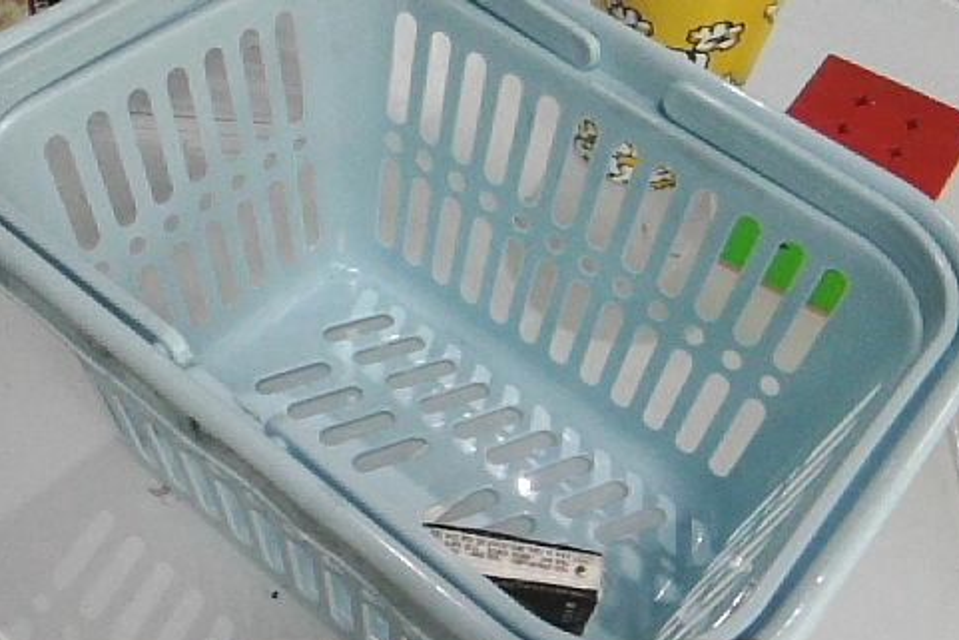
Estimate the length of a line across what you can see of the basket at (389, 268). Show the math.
Physical span ≈ 25.6 cm
Edges: (221, 527), (644, 41)
Apparent span = sqrt((644 - 221)^2 + (527 - 41)^2) = 644 px
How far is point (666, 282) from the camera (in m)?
0.411
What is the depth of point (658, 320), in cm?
42.6
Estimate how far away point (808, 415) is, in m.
0.394
